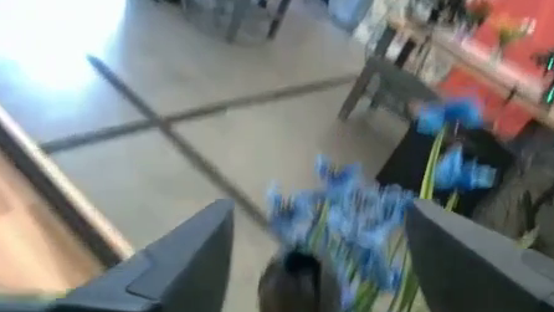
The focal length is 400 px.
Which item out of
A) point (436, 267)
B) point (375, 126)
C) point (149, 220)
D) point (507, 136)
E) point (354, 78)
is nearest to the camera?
point (436, 267)

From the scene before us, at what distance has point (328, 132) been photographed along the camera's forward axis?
2790mm

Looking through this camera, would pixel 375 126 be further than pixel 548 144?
Yes

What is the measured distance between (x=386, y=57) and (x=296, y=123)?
33.00 inches

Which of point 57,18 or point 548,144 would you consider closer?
point 548,144

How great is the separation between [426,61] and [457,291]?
323.6cm

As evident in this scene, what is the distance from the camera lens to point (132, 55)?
2576 mm

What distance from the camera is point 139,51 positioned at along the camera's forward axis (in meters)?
2.660

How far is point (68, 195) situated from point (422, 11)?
2.841 metres

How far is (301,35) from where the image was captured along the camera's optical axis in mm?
4197

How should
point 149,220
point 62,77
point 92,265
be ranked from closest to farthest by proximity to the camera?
1. point 92,265
2. point 149,220
3. point 62,77

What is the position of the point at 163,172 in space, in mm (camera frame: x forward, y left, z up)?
(1883, 521, -74)

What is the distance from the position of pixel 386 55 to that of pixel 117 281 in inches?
121.11

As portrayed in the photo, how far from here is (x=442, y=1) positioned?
106.33 inches

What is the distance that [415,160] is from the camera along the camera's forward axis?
2134 millimetres

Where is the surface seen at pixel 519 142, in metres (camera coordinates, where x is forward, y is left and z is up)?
(2.448, -1.515, 0.085)

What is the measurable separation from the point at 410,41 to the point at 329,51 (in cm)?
136.7

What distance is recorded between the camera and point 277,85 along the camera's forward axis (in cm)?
306.1

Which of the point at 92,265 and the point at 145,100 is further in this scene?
the point at 145,100

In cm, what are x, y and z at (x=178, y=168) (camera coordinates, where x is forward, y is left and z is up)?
(193.8, 46.6, -5.8)

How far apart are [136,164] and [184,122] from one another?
0.467 m

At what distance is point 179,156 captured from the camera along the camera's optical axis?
79.29 inches

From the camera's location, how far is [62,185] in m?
0.535
